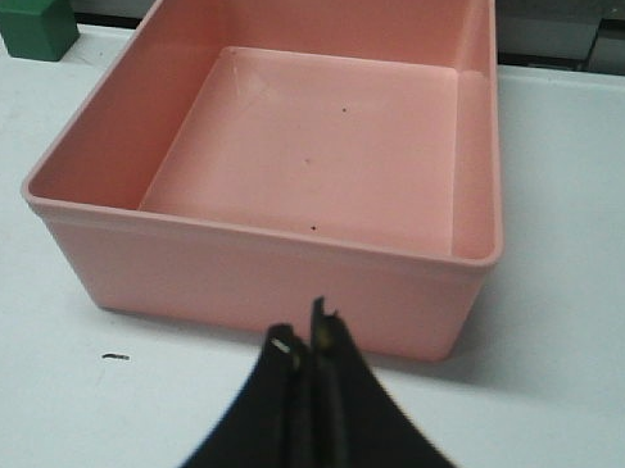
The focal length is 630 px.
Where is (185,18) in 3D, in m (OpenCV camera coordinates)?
(-0.100, -0.169, 0.487)

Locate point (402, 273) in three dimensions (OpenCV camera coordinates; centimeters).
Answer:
(4.3, 1.9, 30.5)

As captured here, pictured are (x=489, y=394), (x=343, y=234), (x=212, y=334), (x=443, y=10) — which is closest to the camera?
(x=489, y=394)

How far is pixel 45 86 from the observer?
0.546 meters

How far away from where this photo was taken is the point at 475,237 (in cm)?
34.4

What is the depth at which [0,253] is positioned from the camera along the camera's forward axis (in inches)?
16.61

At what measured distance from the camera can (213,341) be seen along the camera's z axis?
379mm

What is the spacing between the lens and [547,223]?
0.444m

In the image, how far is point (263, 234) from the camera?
30.0 cm

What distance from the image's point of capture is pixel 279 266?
0.319 metres

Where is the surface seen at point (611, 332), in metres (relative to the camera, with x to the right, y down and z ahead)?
(0.177, 0.058, 0.386)

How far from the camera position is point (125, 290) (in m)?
0.368

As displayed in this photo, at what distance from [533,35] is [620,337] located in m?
0.293

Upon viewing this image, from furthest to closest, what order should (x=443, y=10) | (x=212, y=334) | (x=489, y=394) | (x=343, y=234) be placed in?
1. (x=443, y=10)
2. (x=343, y=234)
3. (x=212, y=334)
4. (x=489, y=394)

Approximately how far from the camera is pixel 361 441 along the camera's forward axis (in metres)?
0.077

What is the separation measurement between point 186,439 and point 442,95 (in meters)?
0.348

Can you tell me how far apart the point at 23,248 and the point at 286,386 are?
38.6 centimetres

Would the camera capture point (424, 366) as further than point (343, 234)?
No

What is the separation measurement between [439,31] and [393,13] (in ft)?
0.140

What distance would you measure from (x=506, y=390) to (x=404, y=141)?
21.2 centimetres

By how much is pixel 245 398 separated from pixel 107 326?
1.050 ft
